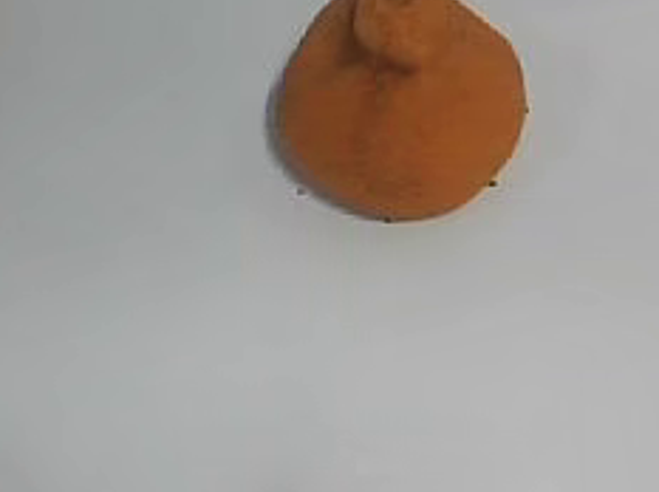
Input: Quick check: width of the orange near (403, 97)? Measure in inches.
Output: I'd say 3.2 in.
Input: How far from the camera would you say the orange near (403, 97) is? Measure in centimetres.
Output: Depth: 44.7 cm.
